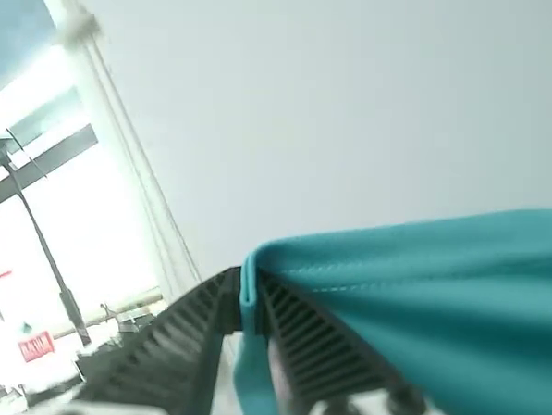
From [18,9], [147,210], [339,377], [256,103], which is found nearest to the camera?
[339,377]

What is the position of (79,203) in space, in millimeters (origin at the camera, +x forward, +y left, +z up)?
(2406, 1139, 24)

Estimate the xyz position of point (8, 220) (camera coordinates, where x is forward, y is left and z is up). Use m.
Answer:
(2.387, 1.537, -0.072)

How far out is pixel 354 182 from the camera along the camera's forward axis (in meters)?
0.57

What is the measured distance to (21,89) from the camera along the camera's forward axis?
2.34 metres

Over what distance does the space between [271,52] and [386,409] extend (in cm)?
56.4

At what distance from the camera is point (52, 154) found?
2425 mm

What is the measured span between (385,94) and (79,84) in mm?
484

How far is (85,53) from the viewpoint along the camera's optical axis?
66.8cm

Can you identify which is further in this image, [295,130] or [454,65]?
[295,130]

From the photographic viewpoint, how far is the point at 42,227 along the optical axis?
2.48m

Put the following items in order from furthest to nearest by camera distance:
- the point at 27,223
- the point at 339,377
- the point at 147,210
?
the point at 27,223 > the point at 147,210 > the point at 339,377

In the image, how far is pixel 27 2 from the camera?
2064 mm

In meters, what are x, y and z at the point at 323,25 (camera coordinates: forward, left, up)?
(0.553, -0.062, 0.240)

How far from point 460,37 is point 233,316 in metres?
0.51

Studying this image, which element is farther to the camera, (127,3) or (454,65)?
(127,3)

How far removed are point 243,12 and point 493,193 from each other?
409mm

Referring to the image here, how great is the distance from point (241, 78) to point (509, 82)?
34.0 centimetres

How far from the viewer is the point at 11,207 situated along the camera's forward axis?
2380mm

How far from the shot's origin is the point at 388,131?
1.794 feet

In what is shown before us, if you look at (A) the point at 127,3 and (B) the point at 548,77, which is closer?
(B) the point at 548,77

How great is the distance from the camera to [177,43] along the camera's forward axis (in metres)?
0.62

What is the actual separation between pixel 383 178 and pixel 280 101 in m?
0.18
